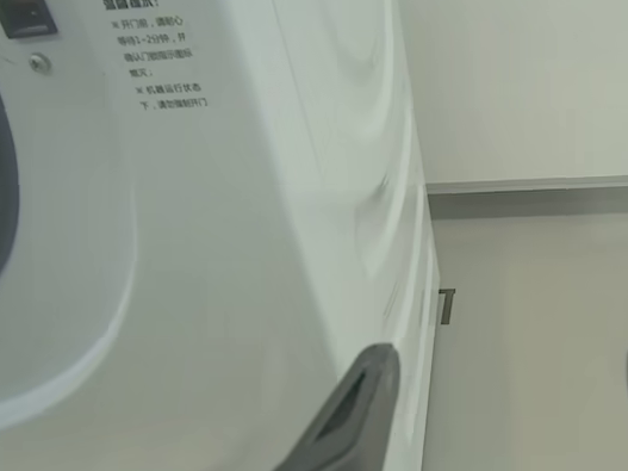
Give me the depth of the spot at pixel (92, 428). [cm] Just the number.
41.0
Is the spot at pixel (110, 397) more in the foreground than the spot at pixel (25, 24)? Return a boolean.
False
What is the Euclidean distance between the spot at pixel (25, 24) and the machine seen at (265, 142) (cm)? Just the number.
10.9
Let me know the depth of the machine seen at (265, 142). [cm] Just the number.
29.3
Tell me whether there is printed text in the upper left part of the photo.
Yes, there is printed text there.
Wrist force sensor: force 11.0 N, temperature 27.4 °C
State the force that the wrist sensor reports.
11.0 N
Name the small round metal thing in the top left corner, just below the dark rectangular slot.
A screw.
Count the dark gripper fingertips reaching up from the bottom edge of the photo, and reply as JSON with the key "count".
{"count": 1}
